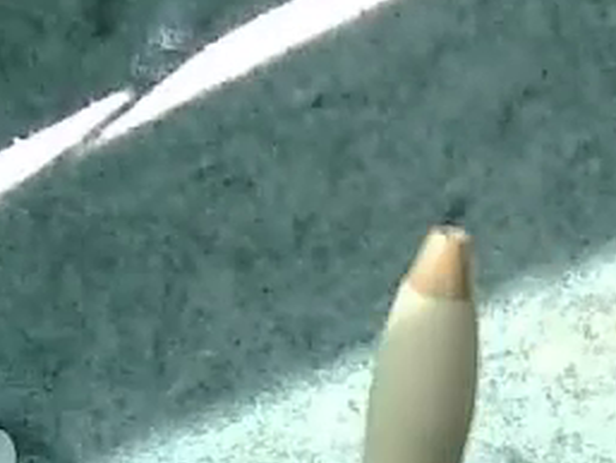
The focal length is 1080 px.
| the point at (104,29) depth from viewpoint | 261 mm |
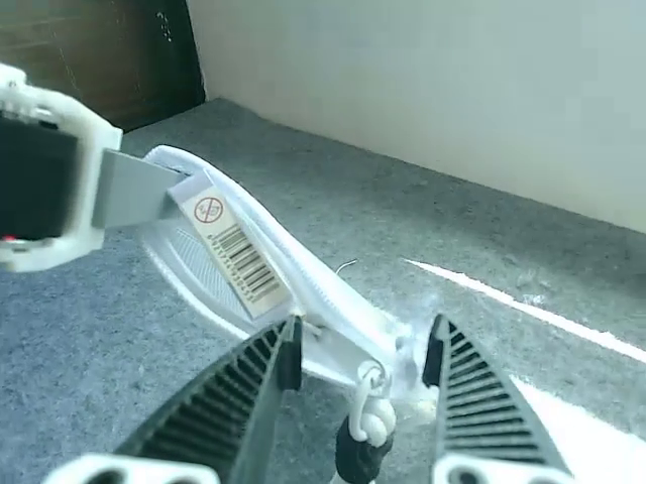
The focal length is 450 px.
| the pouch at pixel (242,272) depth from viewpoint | 162 mm |
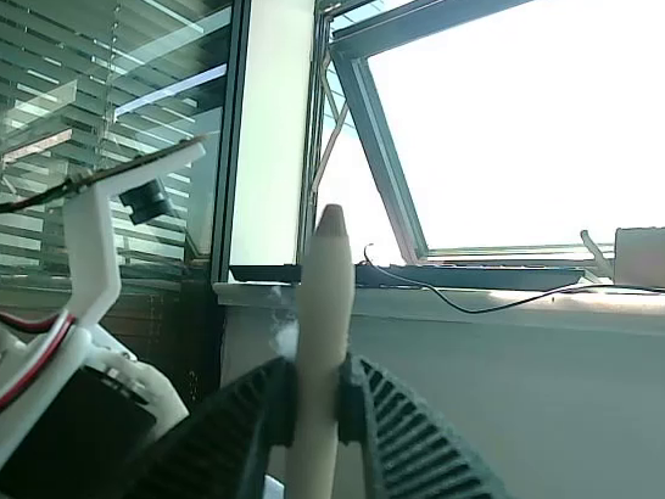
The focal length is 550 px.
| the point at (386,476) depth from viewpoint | 88 mm |
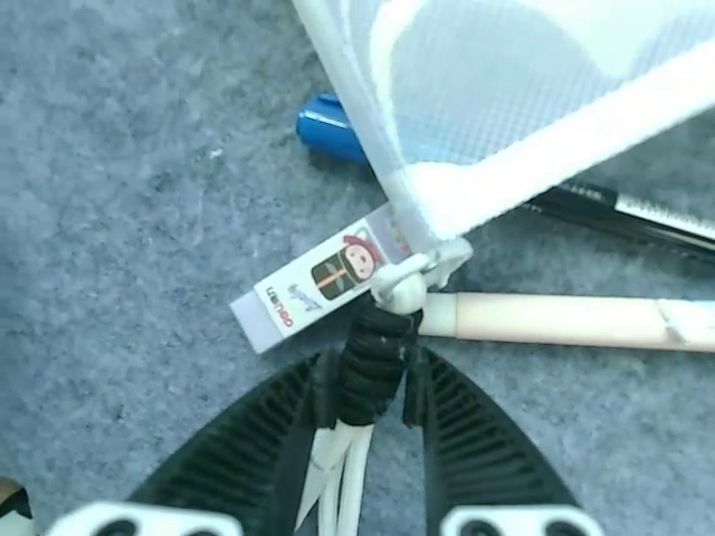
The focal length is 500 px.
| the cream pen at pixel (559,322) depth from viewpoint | 124 mm |
